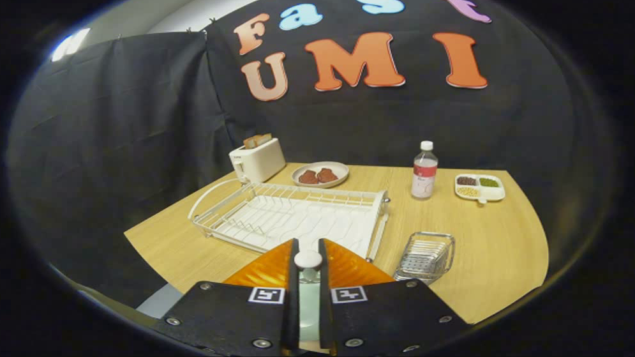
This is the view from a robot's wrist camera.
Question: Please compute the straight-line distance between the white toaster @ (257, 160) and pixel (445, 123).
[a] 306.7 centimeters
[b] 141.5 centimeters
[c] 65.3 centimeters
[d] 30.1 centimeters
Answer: c

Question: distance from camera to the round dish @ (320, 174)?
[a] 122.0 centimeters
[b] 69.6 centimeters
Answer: b

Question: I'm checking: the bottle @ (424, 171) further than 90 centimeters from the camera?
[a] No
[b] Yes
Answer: a

